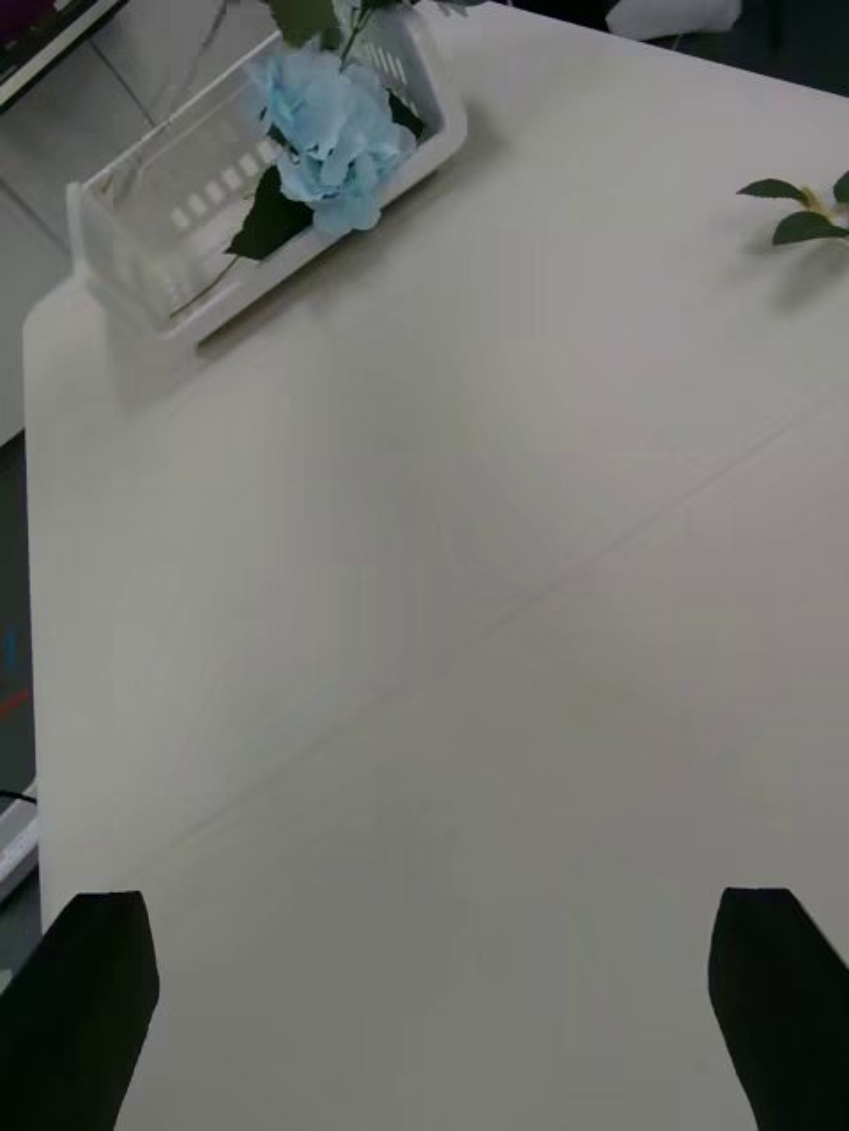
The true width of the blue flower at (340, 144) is 10.2 cm.
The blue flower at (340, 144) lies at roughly 58.6 cm from the camera.
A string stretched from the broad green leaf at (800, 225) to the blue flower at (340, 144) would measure 37.6 cm.
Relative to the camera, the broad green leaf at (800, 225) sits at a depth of 40.9 cm.
